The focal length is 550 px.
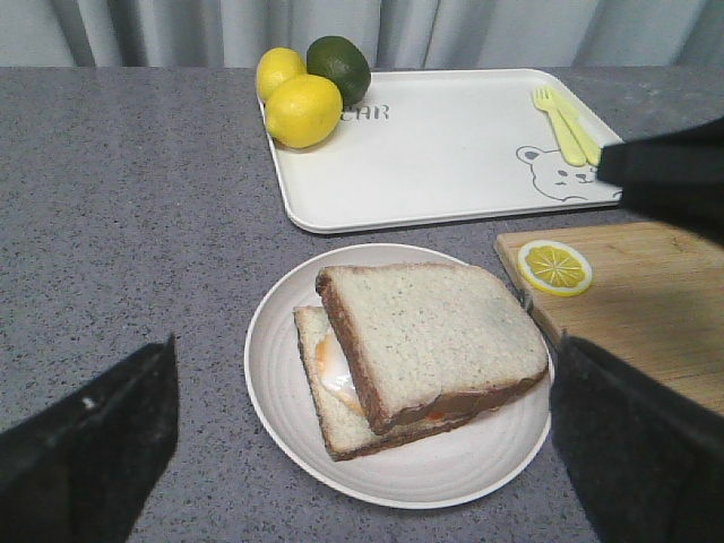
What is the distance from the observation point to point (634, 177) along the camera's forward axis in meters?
0.262

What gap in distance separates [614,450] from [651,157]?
21.2 centimetres

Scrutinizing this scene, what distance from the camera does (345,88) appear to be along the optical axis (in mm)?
579

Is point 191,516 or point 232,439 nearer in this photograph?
point 191,516

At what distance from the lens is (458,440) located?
34.3 cm

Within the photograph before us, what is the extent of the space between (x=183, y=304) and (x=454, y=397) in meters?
0.202

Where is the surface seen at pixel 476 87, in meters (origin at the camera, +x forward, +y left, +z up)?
(0.683, -0.140, 0.195)

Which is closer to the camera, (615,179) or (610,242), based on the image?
(615,179)

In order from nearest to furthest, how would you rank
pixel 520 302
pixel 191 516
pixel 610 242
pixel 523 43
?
pixel 191 516 → pixel 520 302 → pixel 610 242 → pixel 523 43

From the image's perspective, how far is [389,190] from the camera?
0.518m

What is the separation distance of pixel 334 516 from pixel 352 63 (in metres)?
0.432

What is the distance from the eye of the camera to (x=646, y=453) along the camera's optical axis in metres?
0.078

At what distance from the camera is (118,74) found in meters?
0.621

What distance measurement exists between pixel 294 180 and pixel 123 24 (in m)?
0.317

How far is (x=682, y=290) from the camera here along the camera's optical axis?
0.446 metres

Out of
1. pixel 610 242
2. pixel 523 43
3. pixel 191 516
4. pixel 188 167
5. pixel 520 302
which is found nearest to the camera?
pixel 191 516

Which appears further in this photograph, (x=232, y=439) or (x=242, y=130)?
(x=242, y=130)

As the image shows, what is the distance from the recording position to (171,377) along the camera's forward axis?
96mm

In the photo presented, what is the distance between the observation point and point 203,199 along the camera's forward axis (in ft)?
1.586

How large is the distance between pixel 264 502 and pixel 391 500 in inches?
2.76

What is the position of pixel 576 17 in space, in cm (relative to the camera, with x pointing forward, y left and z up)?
(74.5, -28.4, 30.5)

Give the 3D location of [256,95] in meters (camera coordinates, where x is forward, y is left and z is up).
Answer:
(0.619, 0.119, 0.168)

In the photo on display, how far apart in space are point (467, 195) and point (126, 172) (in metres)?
0.313
